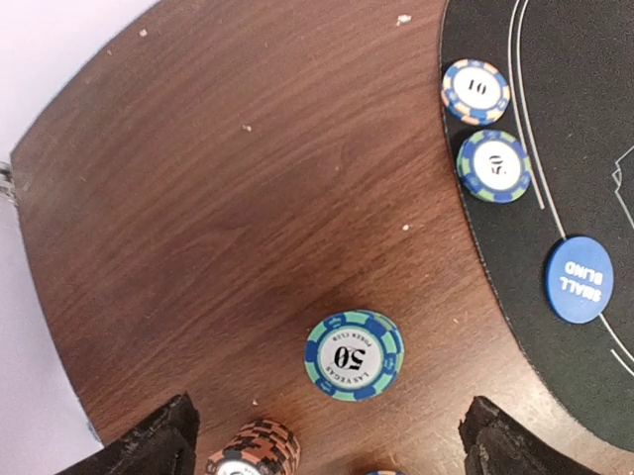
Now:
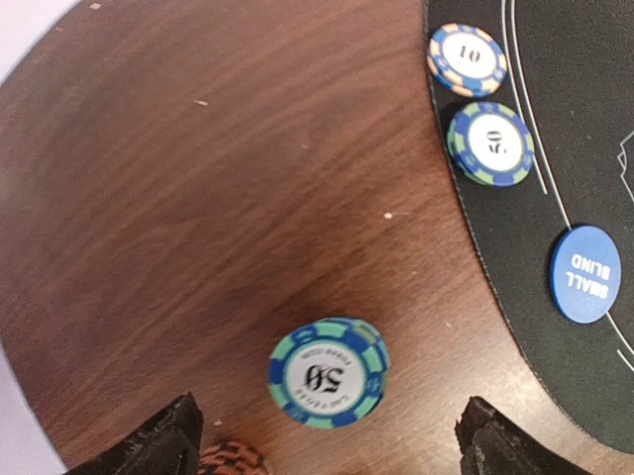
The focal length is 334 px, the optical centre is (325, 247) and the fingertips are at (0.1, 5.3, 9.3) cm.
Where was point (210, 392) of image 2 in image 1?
[250, 375]
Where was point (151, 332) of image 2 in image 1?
[199, 323]
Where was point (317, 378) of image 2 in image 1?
[344, 357]
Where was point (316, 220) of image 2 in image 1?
[345, 230]
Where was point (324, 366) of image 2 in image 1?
[350, 347]
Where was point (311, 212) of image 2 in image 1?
[341, 224]
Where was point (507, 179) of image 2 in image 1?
[506, 197]
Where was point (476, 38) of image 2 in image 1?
[484, 71]
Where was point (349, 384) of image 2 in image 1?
[369, 363]
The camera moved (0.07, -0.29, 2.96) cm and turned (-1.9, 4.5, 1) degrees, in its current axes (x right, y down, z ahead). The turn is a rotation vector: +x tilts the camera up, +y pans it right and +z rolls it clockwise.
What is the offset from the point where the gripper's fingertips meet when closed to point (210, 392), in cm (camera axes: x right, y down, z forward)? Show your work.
Match in image 1: (250, 375)
Lens distortion: too large to triangulate
Estimated depth: about 14.7 cm
Right of the camera: about -5.7 cm
Down from the camera: about 7.1 cm
From the fingertips = (right, down, depth) - fingertips = (-5.7, 7.1, 14.7) - (0.1, 5.3, 9.3) = (-5.8, 1.8, 5.4) cm
Between the fingers? no
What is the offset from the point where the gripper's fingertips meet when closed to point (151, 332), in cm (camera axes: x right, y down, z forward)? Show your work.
Match in image 1: (199, 323)
Lens distortion: too large to triangulate
Estimated depth: about 15.1 cm
Right of the camera: about -8.9 cm
Down from the camera: about 4.3 cm
From the fingertips = (right, down, depth) - fingertips = (-8.9, 4.3, 15.1) - (0.1, 5.3, 9.3) = (-9.0, -1.0, 5.8) cm
Between the fingers? no
